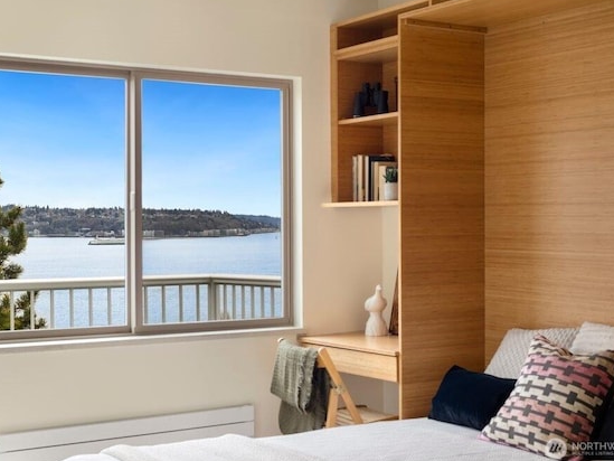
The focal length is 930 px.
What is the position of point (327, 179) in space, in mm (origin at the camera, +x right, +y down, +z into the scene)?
(110, -279, 5083)

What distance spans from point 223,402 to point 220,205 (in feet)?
3.38

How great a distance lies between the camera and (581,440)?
11.1 feet

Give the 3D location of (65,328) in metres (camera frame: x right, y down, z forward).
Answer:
(-1.17, 0.48, 4.49)

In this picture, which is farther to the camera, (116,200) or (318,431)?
(116,200)

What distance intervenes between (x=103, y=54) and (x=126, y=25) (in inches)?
7.5

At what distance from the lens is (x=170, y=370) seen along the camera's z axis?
4581 mm

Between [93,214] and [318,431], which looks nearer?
[318,431]

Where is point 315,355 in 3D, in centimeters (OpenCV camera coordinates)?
(4, 57, 427)

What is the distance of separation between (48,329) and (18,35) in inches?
54.9

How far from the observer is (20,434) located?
4176 millimetres

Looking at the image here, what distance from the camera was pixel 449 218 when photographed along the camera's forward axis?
14.8 ft

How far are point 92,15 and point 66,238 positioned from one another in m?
1.09

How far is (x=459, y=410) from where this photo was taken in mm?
3940

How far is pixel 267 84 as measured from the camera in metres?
5.00

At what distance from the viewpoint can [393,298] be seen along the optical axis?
512cm

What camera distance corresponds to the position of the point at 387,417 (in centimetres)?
454

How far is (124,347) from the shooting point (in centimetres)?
446

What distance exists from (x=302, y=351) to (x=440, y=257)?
810mm

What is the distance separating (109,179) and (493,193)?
1919 mm
